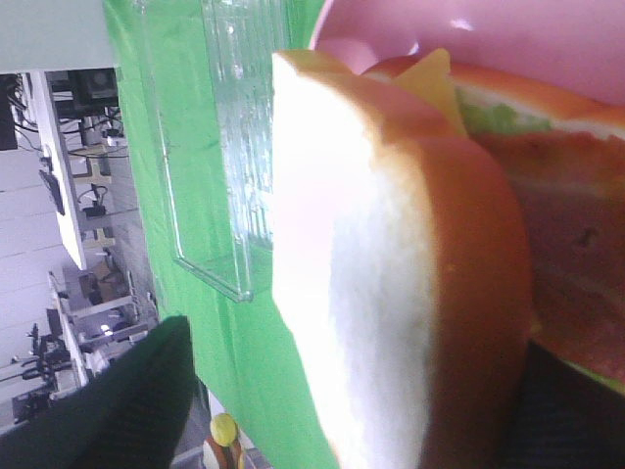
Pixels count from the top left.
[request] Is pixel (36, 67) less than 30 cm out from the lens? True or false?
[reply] False.
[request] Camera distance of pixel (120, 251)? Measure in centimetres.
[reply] Roughly 354.6 cm.
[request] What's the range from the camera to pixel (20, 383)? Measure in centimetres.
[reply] Looks like 291.1 cm.
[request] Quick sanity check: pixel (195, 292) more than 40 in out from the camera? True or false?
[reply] False.
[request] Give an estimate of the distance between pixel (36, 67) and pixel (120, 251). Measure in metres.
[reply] 3.115 m or so.
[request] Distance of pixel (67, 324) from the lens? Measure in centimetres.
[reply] Depth: 286.5 cm.
